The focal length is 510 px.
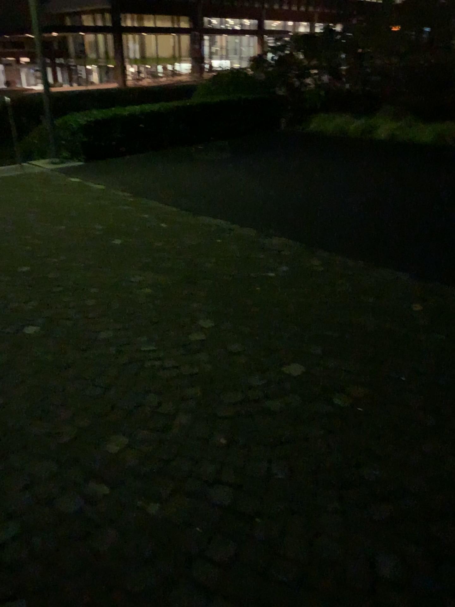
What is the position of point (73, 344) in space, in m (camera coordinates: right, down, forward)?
(-0.83, 0.25, 2.74)

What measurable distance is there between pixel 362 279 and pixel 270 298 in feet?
2.33

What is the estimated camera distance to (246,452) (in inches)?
77.0

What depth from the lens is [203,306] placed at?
3129 millimetres

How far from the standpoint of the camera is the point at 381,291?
3277mm

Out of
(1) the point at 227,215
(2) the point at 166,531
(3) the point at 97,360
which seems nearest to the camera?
(2) the point at 166,531

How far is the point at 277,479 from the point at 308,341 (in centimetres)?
101

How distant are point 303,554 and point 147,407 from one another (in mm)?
943

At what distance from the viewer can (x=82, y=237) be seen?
445 cm

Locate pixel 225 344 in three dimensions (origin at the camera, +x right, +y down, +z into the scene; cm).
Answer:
(-1, 25, 270)

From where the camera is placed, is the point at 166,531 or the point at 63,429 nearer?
the point at 166,531

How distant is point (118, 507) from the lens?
1.74 metres

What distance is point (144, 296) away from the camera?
10.7 feet

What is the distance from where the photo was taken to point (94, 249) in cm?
415

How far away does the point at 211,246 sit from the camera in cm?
414

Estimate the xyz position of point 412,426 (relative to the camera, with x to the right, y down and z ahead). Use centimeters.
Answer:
(76, 53, 206)

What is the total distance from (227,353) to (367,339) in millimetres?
764

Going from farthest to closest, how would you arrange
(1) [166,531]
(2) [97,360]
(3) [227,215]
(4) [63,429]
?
1. (3) [227,215]
2. (2) [97,360]
3. (4) [63,429]
4. (1) [166,531]

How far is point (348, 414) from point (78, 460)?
1.11m

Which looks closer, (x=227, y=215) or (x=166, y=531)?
(x=166, y=531)

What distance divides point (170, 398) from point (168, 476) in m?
0.47

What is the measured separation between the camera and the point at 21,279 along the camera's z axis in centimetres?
360

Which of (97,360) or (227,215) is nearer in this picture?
(97,360)
